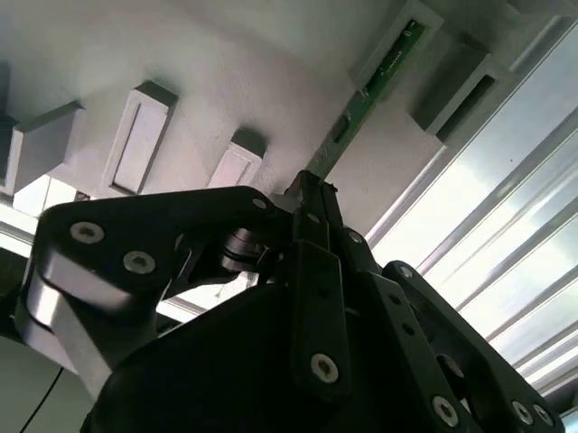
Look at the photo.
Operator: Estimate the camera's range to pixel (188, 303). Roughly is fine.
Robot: Roughly 25 cm
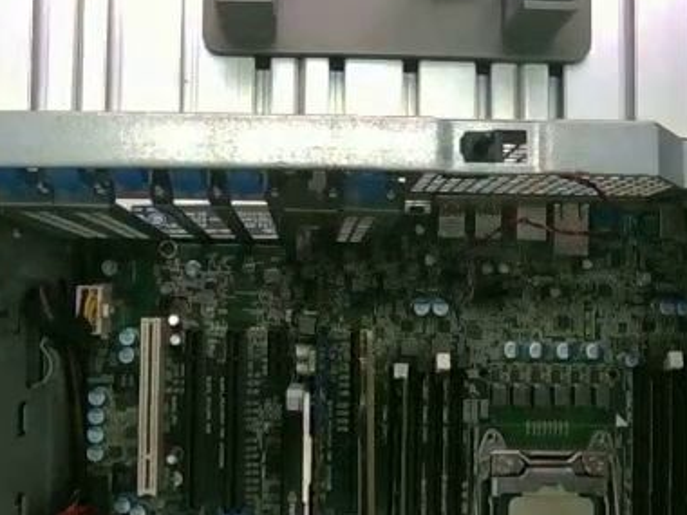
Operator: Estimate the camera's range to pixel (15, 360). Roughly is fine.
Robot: Roughly 28 cm
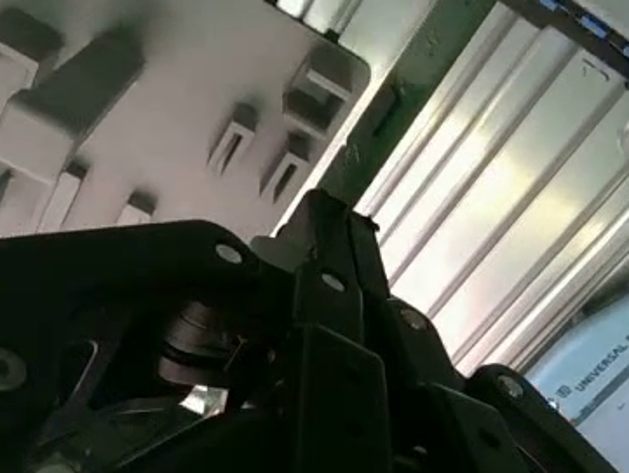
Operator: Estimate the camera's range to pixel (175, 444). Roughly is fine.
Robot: Roughly 8 cm
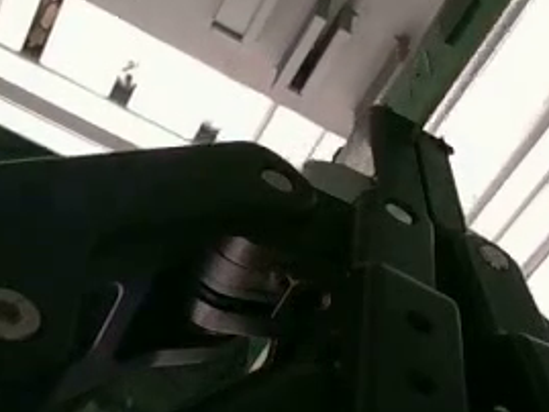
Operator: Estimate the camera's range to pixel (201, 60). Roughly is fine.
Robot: Roughly 33 cm
